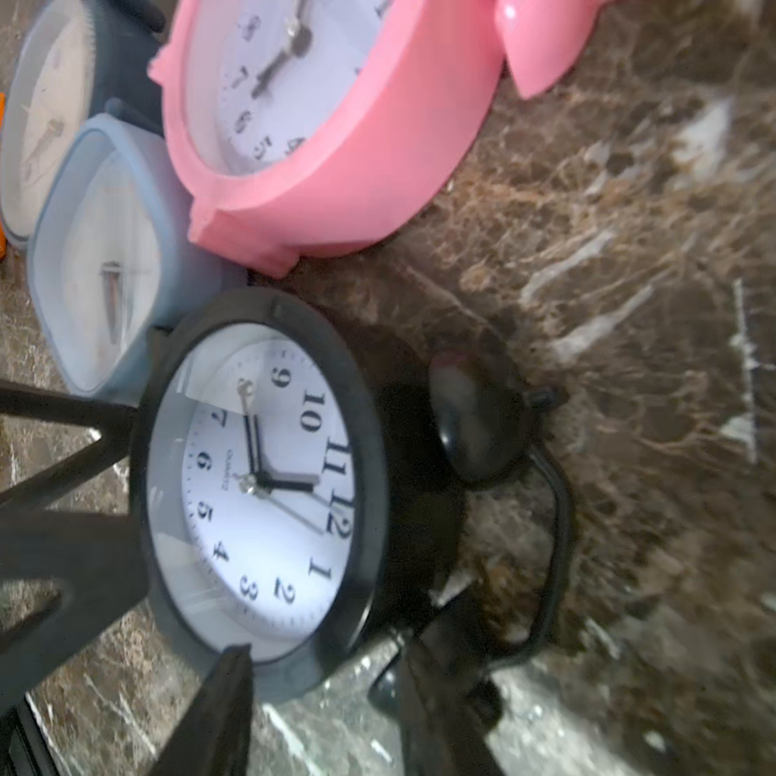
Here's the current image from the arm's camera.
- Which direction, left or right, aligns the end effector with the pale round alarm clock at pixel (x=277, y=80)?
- Left.
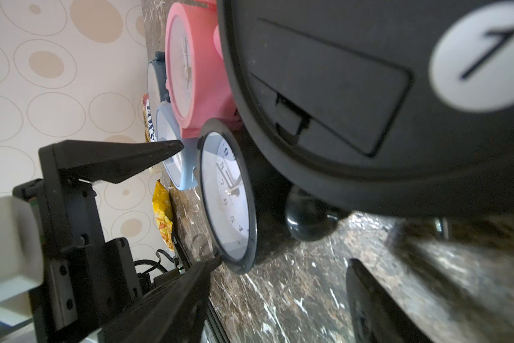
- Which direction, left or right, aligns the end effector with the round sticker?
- Right.
